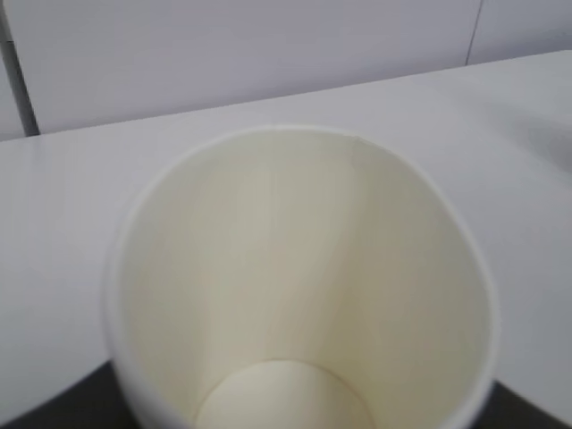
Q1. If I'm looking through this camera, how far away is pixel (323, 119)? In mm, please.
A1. About 317mm

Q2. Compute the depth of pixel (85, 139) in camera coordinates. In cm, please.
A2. About 28.3cm

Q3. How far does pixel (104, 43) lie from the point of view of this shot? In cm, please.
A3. About 28.0cm

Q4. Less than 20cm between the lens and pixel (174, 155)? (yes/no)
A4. No

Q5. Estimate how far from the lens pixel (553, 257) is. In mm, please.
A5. About 200mm

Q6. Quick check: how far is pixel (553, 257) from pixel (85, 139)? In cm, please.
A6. About 27.0cm

